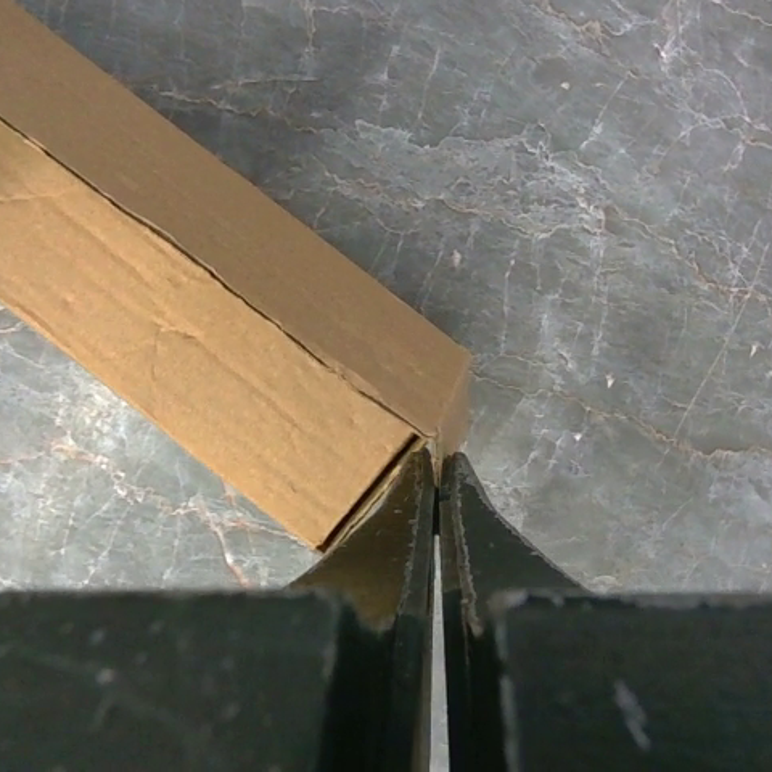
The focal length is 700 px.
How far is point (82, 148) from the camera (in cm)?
15.0
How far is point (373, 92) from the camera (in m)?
0.247
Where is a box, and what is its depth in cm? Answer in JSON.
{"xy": [290, 370], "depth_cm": 15.5}
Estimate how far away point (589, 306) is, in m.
0.259
